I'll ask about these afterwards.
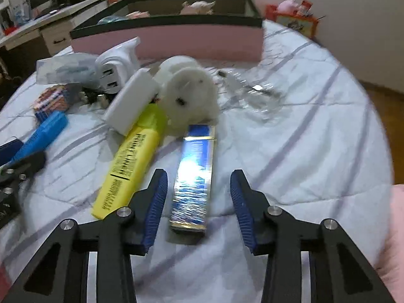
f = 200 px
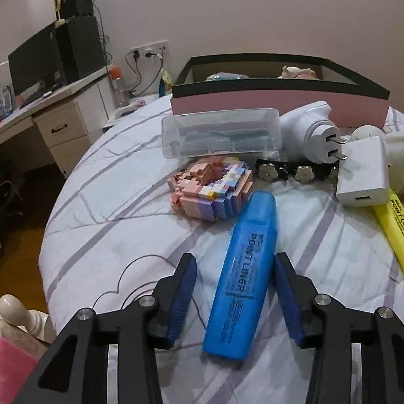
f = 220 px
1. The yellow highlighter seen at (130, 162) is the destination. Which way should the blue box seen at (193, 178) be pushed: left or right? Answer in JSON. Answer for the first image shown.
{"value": "left"}
